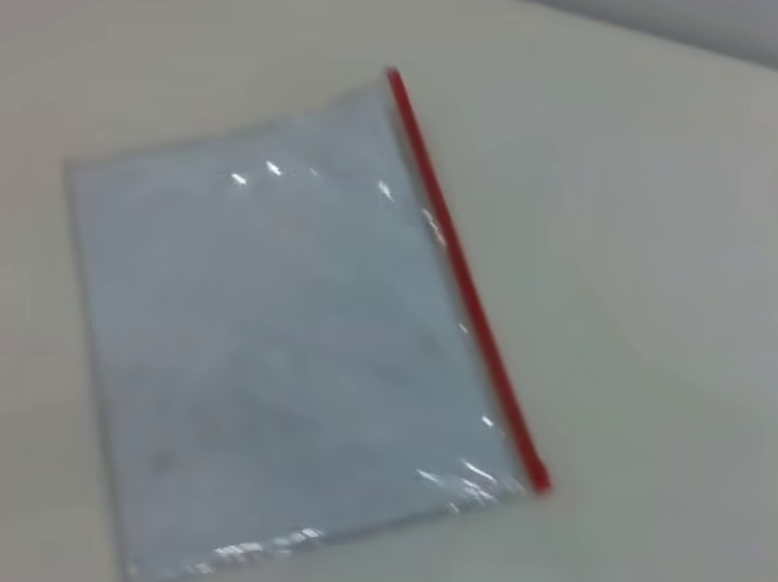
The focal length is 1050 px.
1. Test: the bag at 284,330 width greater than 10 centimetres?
yes
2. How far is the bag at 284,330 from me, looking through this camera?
The depth is 64.9 centimetres.
